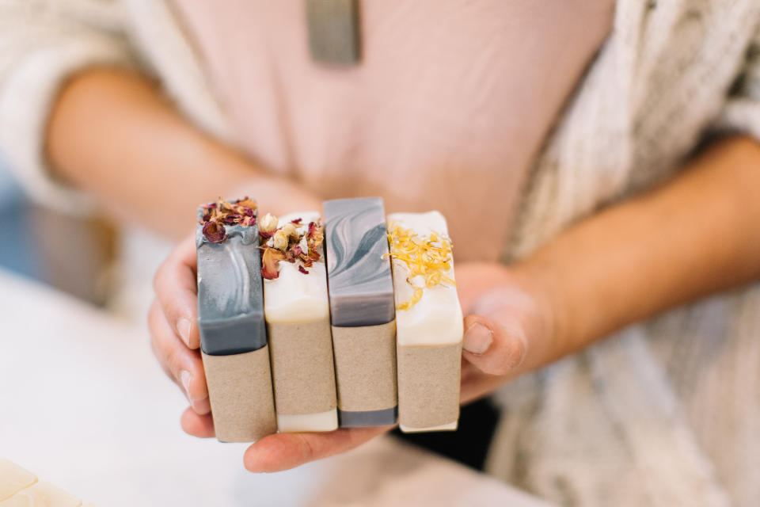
**Question:** Where along the depth axis is the soap stack at (326, 318), counting from the camera (millimetres)?
**Answer:** 318mm

**Question:** Tell me the distance from the camera to the kraft paper wrapper at (302, 367). (Unit: millimetres)
**Answer:** 330mm

**Question:** In the actual world, the cream colored soap at (426, 324) is how far from the soap stack at (326, 318) (millimetres)?
**Answer:** 38mm

**Question:** Depth check: which is nearer the camera, the spot at pixel (123, 333) or the cream colored soap at (426, 324)?
**Answer:** the cream colored soap at (426, 324)

**Question:** From the kraft paper wrapper at (302, 367), how far is the spot at pixel (50, 342) (millimetres)?
**Answer:** 195mm

